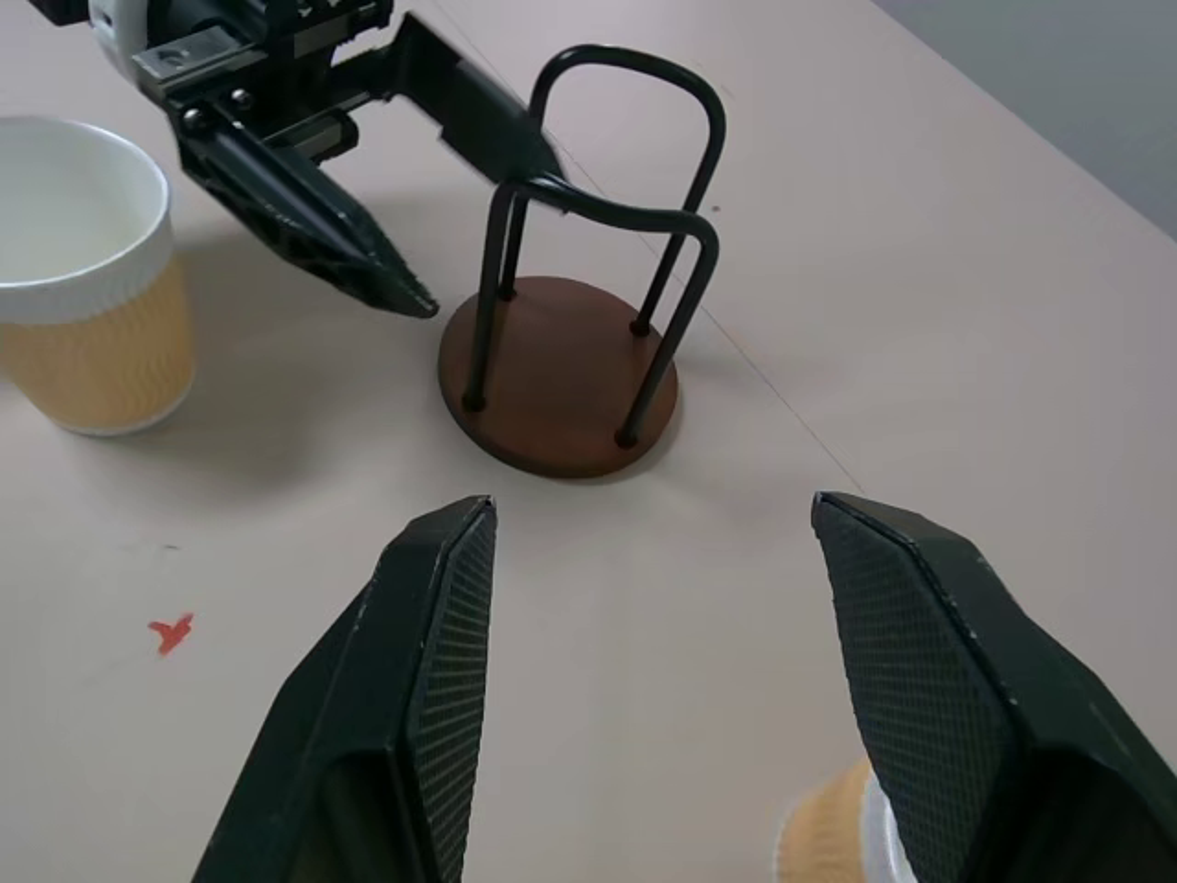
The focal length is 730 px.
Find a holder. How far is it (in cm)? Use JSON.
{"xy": [558, 376], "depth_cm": 30.9}
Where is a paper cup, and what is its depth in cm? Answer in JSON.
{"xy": [96, 330], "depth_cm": 21.3}
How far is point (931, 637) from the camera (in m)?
0.070
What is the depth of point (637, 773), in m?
0.238
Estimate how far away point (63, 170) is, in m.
0.226
